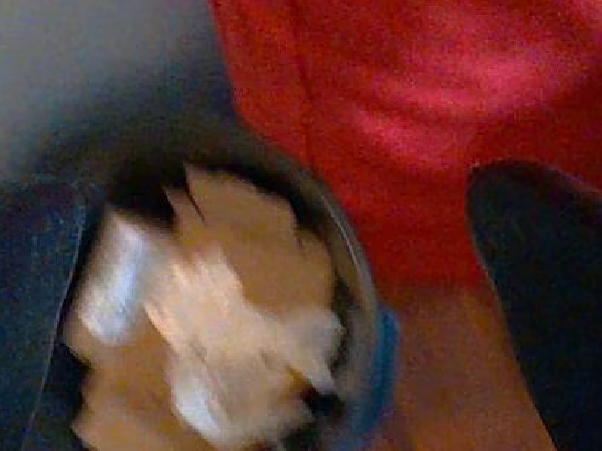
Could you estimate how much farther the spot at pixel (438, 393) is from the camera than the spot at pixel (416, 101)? 0.367m
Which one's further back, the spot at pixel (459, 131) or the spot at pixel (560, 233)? the spot at pixel (459, 131)
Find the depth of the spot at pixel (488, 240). 0.099m
